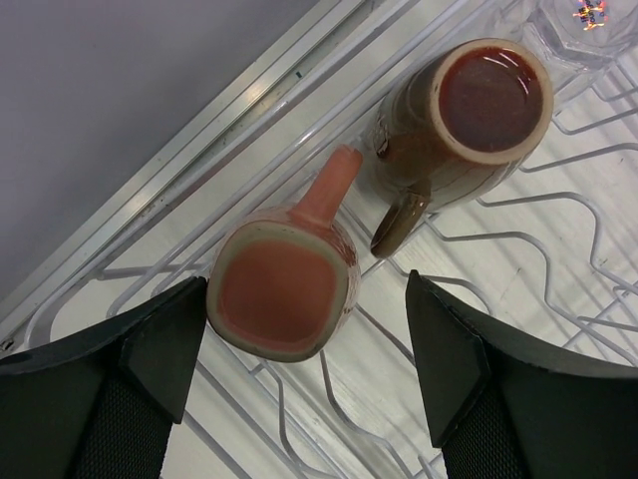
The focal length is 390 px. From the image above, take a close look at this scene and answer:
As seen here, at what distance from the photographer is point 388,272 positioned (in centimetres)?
24.0

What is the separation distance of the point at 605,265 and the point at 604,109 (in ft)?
0.320

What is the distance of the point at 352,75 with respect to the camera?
0.235 metres

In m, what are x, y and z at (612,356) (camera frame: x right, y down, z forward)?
(0.185, 0.073, 0.247)

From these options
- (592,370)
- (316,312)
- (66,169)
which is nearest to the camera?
(592,370)

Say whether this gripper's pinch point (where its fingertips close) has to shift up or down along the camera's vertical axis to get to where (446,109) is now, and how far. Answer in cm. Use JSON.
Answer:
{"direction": "up", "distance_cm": 6.9}

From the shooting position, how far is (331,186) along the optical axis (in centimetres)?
13.5

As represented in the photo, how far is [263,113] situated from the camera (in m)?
0.246

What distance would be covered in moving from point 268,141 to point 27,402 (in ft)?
0.639

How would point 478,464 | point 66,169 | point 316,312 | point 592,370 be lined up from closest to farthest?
point 592,370 < point 478,464 < point 316,312 < point 66,169

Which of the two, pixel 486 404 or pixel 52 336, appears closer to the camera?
pixel 486 404

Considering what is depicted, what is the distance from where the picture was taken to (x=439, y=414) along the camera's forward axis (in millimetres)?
106

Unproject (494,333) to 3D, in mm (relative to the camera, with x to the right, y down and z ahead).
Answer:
(40, 21, 90)

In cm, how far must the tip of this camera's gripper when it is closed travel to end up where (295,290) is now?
2.6

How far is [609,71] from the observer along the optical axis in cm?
23.6

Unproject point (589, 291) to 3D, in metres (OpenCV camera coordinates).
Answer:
(0.168, 0.031, 0.244)

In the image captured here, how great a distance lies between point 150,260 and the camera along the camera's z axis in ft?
0.774

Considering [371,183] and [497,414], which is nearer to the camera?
[497,414]

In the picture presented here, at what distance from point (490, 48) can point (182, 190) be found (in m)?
0.185

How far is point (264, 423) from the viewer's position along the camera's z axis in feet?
0.798

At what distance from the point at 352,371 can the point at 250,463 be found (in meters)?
0.088

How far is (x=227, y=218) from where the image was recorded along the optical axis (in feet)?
0.778

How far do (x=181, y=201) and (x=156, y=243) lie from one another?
30 millimetres

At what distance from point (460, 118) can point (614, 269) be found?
189mm

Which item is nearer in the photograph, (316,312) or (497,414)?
(497,414)

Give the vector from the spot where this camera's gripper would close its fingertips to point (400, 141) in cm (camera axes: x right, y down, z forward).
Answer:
(3.8, -6.5, 0.6)

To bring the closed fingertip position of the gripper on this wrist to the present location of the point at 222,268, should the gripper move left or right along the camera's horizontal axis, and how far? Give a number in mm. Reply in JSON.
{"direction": "left", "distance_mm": 25}
